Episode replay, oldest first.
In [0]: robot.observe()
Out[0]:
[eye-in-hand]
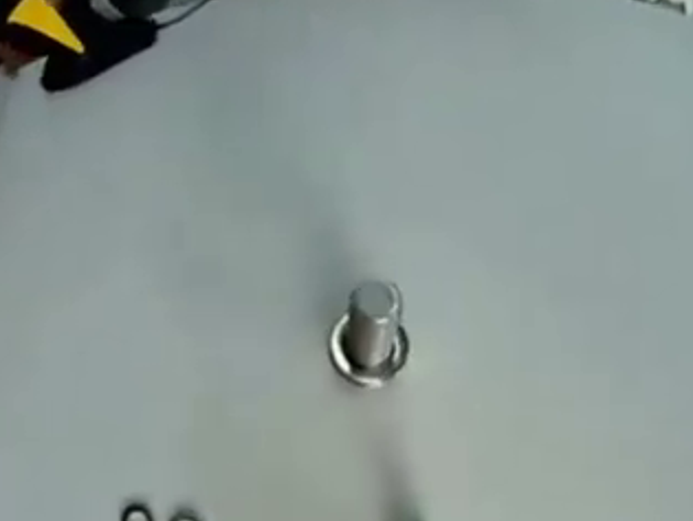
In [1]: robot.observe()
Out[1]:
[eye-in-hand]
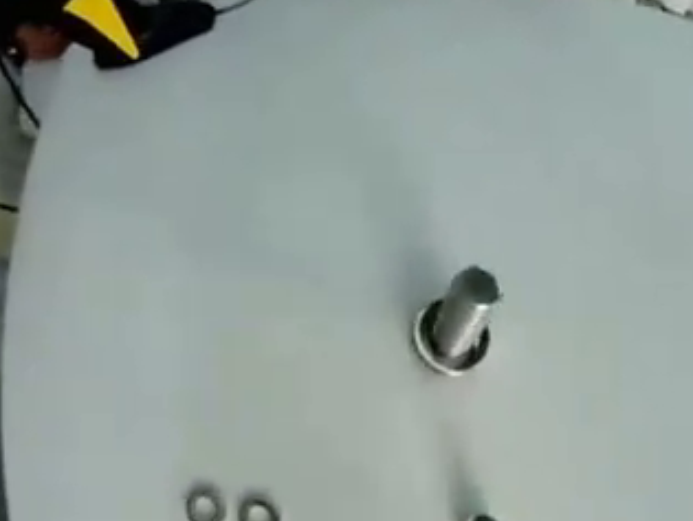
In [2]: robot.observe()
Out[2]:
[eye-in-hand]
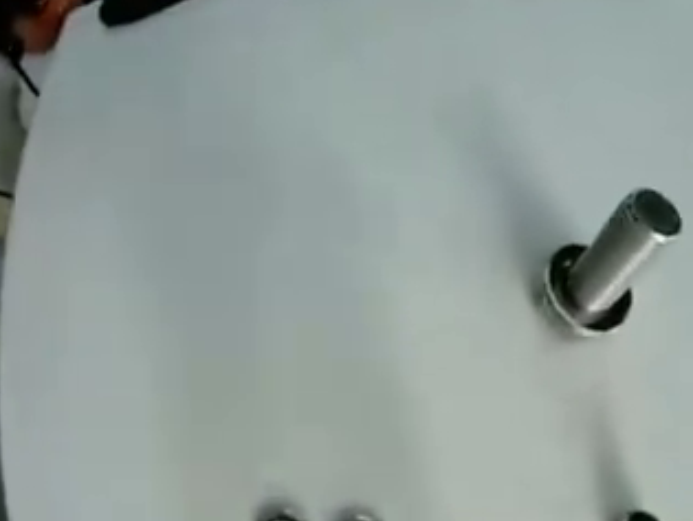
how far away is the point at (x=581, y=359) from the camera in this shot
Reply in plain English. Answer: The depth at the point at (x=581, y=359) is 155mm.
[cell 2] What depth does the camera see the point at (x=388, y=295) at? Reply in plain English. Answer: In camera coordinates, the point at (x=388, y=295) has a depth of 171mm.
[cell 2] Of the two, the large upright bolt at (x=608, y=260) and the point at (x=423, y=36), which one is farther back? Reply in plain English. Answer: Between the point at (x=423, y=36) and the large upright bolt at (x=608, y=260), the one that lies farther from the camera is the point at (x=423, y=36).
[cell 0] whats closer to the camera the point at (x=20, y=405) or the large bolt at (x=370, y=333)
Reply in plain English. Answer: The nearer to the camera, of the point at (x=20, y=405) and the large bolt at (x=370, y=333), is the large bolt at (x=370, y=333).
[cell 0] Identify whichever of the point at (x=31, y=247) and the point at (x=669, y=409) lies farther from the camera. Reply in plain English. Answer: From the camera's viewpoint, the farther of the point at (x=31, y=247) and the point at (x=669, y=409) is the point at (x=31, y=247).
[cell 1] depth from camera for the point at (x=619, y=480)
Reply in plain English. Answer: From where the picture was taken, the point at (x=619, y=480) is about 185mm away.
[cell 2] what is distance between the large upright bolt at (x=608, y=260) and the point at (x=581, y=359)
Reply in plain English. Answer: The real-world distance between the large upright bolt at (x=608, y=260) and the point at (x=581, y=359) is approximately 48mm.
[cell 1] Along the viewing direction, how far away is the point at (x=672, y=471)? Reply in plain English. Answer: Along the camera's viewing axis, the point at (x=672, y=471) is 185mm out.
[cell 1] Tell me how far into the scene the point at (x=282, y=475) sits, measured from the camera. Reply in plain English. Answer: From where the picture was taken, the point at (x=282, y=475) is about 189mm away.
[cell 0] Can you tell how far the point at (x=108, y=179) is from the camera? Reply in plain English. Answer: The point at (x=108, y=179) lies at roughly 279mm from the camera.
